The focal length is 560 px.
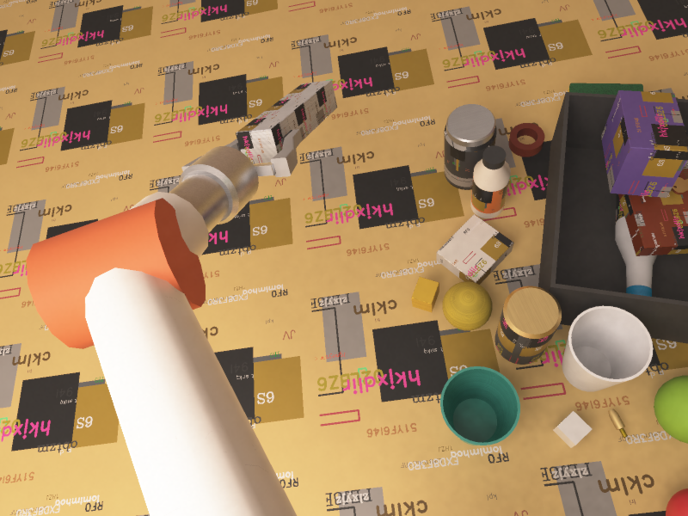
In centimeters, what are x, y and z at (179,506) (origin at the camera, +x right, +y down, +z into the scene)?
(-7.8, 11.7, 26.2)

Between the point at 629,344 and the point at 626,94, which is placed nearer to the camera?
the point at 629,344

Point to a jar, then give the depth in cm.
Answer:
[467,142], 76.7 cm

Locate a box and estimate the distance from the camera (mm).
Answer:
(644, 144), 658 mm

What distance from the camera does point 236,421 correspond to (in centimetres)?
30.0

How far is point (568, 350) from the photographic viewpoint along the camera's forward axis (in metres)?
0.654

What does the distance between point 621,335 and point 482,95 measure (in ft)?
1.548

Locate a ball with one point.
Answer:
(467, 305)

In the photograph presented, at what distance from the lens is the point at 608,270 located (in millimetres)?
780

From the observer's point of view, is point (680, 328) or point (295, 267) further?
point (295, 267)

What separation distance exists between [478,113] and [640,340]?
36.4 cm

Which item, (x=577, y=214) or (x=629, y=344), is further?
(x=577, y=214)

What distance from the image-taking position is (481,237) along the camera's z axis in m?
0.804

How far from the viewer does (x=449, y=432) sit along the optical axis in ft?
2.372

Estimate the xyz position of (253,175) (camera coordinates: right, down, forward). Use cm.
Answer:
(-8.7, -7.8, 53.1)

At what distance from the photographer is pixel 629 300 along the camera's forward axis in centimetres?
64.8

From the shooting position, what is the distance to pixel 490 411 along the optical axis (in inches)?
28.43

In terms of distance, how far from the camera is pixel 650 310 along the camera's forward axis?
661 millimetres

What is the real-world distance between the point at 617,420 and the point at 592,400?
0.037m

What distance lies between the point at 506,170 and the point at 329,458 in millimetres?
454
